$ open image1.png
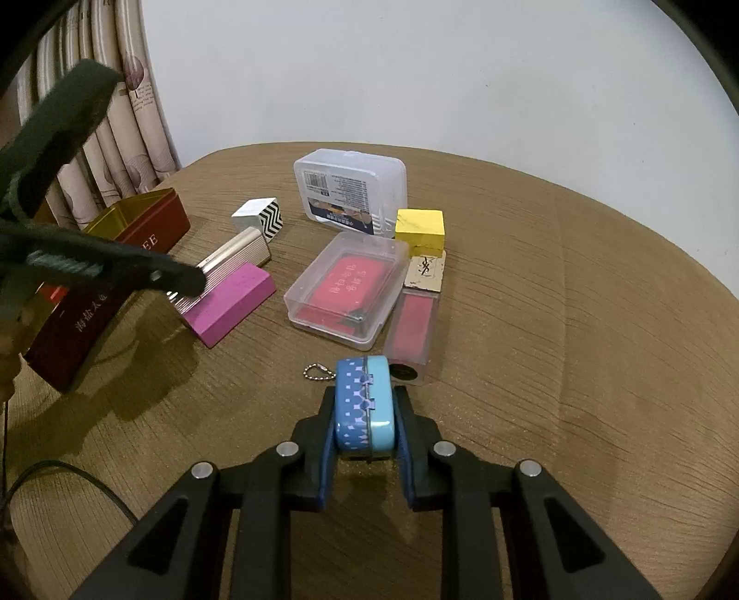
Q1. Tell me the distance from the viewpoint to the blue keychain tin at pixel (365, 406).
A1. Approximately 10.2 centimeters.

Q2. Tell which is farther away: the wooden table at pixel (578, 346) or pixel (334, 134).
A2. Pixel (334, 134).

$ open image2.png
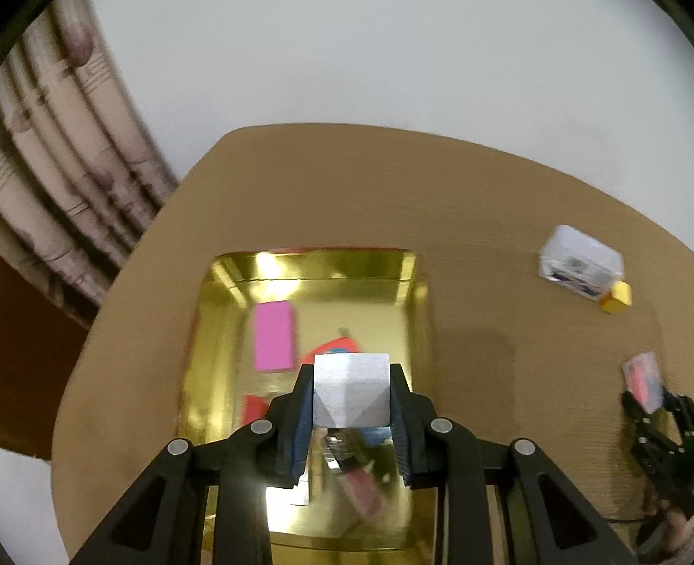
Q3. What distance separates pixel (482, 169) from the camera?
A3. Approximately 35.9 centimeters.

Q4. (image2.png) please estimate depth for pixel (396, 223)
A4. Approximately 31.0 centimeters.

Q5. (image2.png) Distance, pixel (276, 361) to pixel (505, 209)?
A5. Approximately 31.9 centimeters.

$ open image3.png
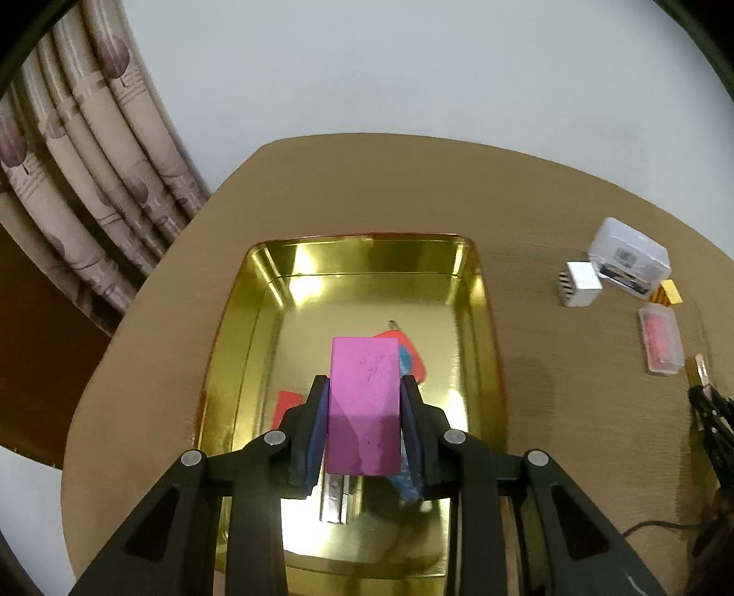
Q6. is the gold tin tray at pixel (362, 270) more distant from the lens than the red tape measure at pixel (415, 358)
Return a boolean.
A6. True

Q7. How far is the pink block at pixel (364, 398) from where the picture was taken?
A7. Approximately 11.0 centimeters.

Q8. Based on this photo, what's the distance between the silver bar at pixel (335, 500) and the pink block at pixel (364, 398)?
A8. Approximately 7.6 centimeters.

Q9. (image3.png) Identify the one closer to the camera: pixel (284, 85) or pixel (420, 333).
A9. Pixel (420, 333).

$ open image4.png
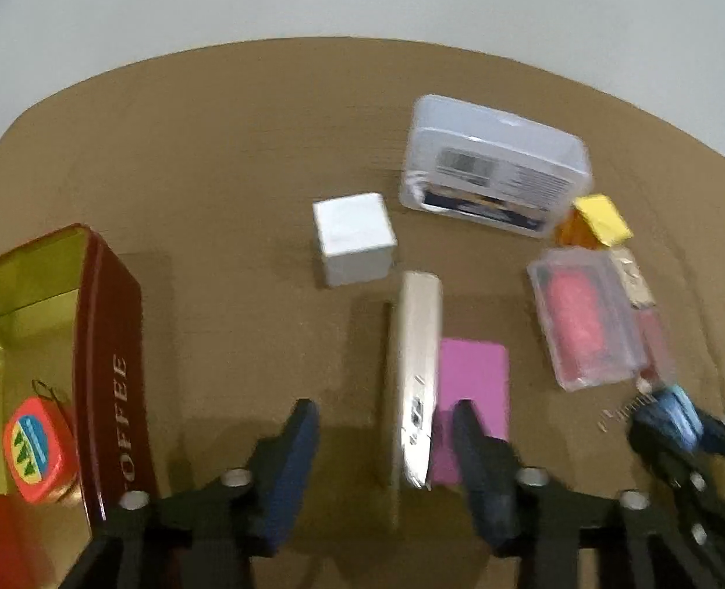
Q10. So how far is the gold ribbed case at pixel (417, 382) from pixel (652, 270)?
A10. Approximately 24.6 centimeters.

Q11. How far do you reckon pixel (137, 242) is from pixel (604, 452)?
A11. Approximately 33.7 centimeters.

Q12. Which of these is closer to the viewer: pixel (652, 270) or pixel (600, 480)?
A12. Pixel (600, 480).

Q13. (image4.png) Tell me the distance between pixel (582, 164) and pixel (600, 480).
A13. Approximately 20.8 centimeters.

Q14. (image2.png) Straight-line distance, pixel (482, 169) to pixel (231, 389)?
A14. Approximately 42.1 centimeters.

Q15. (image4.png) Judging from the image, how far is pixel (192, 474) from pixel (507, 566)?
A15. Approximately 17.7 centimeters.

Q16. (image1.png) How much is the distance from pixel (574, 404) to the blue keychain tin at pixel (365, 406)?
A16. Approximately 12.1 centimeters.

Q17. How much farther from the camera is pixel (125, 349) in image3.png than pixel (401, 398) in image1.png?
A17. 14.8 centimeters.

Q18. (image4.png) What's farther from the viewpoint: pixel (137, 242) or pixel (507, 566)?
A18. Pixel (137, 242).

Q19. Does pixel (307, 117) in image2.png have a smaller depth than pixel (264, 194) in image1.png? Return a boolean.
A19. False

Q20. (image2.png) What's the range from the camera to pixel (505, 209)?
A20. Approximately 31.4 centimeters.

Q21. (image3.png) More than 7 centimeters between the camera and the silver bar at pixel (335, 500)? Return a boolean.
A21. True

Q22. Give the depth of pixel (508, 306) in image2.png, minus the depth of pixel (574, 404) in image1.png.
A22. 12.8 centimeters.

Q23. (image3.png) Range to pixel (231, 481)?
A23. Approximately 6.3 centimeters.

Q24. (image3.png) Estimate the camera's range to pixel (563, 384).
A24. Approximately 18.5 centimeters.

